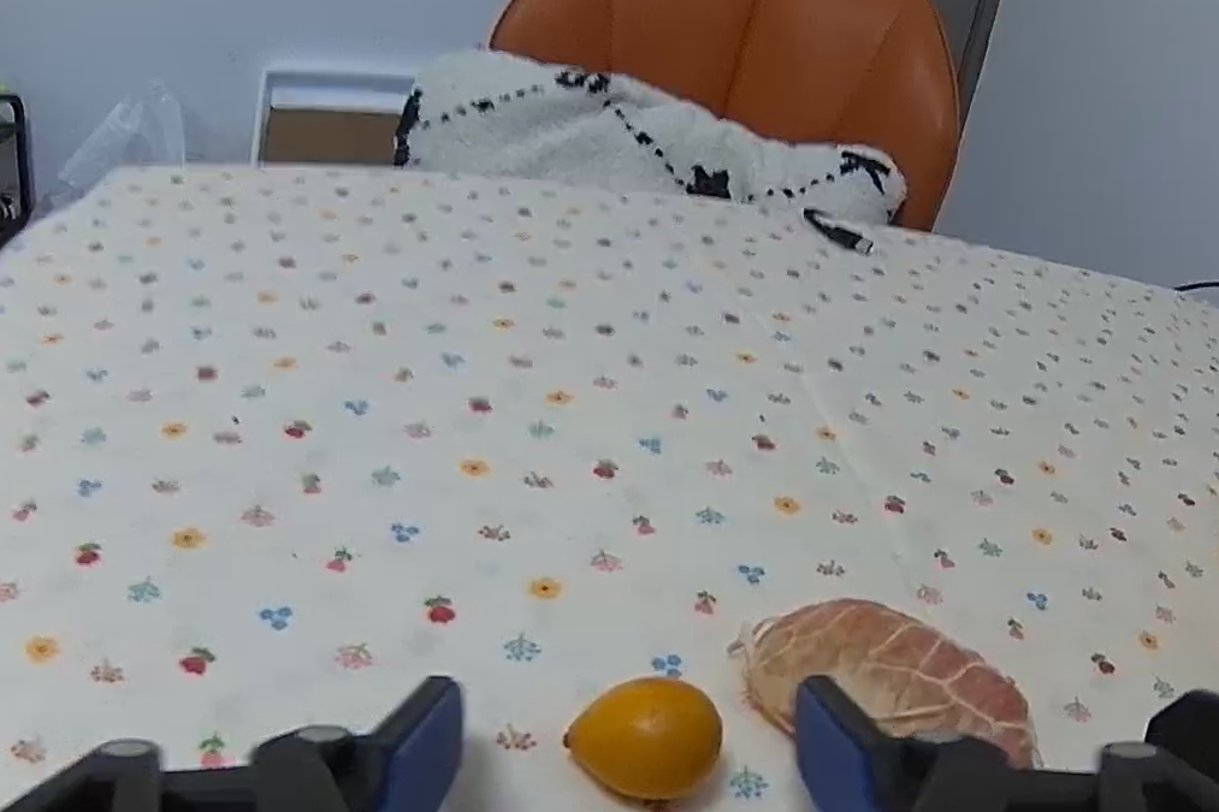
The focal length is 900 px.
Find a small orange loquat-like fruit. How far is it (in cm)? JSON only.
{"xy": [646, 741], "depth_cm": 16.0}
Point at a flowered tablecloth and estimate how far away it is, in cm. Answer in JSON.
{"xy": [427, 426], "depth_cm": 25.4}
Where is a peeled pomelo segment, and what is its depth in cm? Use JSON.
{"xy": [897, 679], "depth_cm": 18.1}
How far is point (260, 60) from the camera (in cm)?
138.7
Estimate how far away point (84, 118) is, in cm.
136.1
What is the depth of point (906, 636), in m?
0.186
